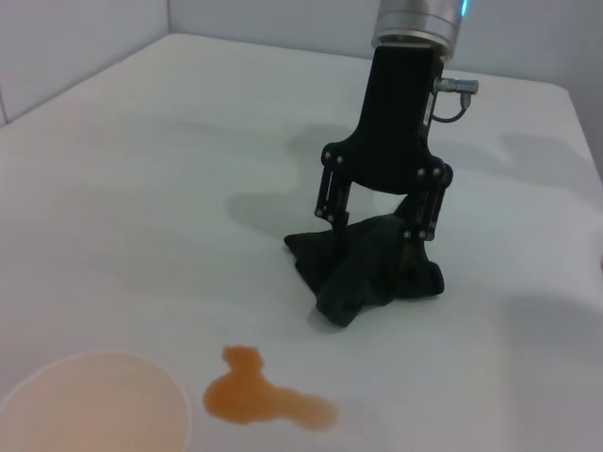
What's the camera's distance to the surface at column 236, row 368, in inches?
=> 13.6 in
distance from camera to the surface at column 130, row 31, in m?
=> 0.787 m
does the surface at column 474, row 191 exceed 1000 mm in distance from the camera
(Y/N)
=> N
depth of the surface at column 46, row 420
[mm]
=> 213 mm
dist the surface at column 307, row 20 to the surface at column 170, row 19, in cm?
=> 21.5 cm
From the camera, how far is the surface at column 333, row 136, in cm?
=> 63.1 cm
